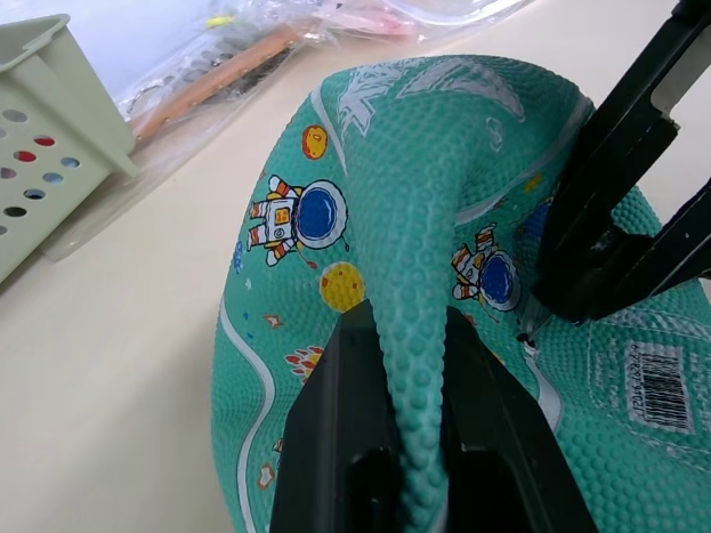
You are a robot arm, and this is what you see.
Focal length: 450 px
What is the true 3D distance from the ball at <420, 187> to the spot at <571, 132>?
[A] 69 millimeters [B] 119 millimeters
[A] 69 millimeters
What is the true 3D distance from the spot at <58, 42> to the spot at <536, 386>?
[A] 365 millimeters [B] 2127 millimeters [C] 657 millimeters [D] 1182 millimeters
[A] 365 millimeters
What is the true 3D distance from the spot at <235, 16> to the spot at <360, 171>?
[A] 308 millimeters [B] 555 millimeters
[B] 555 millimeters
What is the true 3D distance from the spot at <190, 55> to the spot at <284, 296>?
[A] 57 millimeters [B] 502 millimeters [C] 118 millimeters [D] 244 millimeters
[B] 502 millimeters
